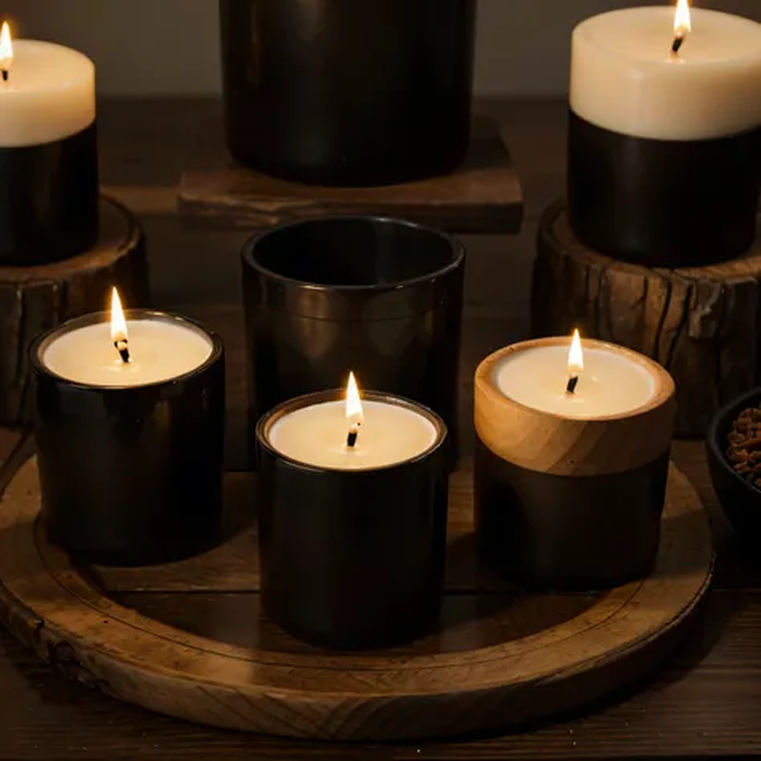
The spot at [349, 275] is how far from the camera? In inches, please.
47.1 inches
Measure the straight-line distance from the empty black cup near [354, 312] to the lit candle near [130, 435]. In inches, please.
4.3 inches
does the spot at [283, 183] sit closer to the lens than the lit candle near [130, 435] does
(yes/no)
No
